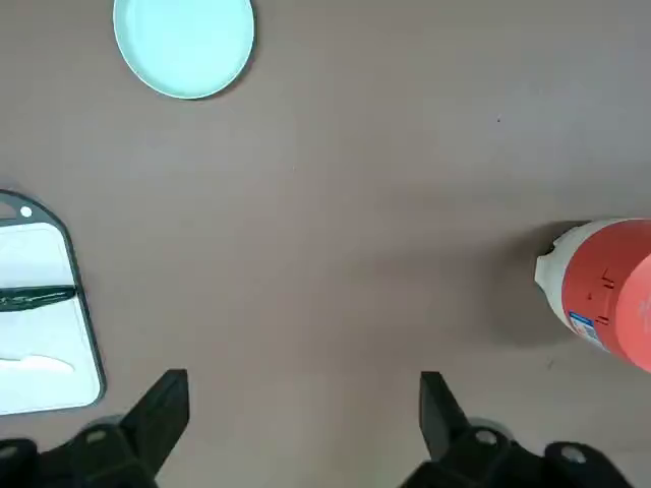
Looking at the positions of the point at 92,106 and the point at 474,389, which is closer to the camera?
the point at 92,106

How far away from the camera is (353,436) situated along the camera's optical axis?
0.631m

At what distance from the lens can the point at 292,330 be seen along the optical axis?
1.949 ft

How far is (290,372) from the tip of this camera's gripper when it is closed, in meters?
0.475

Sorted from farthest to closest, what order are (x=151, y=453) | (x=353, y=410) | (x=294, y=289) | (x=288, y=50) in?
(x=353, y=410) > (x=294, y=289) > (x=288, y=50) > (x=151, y=453)

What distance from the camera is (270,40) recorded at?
1.686ft

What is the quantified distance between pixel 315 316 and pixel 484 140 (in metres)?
0.346

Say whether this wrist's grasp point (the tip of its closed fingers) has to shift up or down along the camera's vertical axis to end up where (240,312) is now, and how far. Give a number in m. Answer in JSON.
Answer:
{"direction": "down", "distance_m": 0.043}

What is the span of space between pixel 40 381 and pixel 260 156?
0.486m

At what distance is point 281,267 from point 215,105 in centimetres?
24.1

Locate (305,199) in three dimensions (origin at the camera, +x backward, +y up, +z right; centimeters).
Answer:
(-55.6, 7.0, -3.0)

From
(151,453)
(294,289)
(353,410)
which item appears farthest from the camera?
(353,410)

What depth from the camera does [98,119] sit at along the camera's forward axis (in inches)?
20.91

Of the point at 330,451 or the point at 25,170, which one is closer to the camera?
the point at 25,170

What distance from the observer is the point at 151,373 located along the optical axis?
606 mm

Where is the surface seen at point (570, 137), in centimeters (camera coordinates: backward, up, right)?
(-54.2, 15.5, 33.6)

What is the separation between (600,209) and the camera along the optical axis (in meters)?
0.562

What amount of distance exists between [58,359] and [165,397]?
60.5 cm

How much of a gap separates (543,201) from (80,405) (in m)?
0.762

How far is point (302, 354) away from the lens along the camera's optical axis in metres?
0.602

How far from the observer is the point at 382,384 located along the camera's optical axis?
61.3cm

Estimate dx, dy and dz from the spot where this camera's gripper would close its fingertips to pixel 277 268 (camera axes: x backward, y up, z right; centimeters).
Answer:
(-41.9, 2.3, -6.4)

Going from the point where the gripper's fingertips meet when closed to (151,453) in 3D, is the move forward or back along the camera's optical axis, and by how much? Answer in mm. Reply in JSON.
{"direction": "back", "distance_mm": 42}

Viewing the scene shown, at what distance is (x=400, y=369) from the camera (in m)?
0.609

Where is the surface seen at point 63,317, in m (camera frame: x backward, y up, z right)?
(-0.580, -0.101, -0.391)

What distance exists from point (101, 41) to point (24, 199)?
240mm
